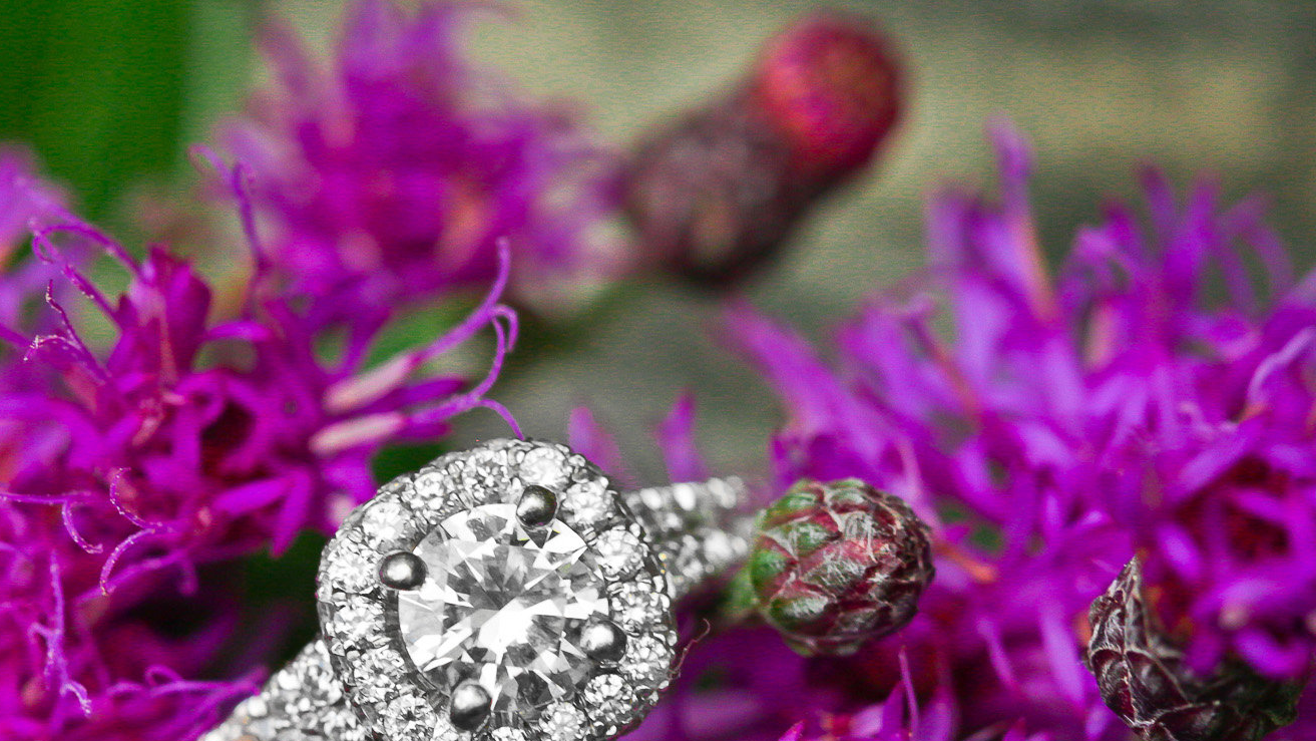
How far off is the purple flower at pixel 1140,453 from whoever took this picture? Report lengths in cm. 6.0 cm.
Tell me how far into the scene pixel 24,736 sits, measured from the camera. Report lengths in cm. 6.1 cm.
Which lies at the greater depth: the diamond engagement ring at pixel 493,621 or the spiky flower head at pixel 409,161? The spiky flower head.
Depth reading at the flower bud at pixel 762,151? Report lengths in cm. 8.1 cm.
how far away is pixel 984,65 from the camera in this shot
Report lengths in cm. 10.8 cm.
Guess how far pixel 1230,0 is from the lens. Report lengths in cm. 10.4 cm.
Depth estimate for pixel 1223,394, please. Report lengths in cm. 6.3 cm.
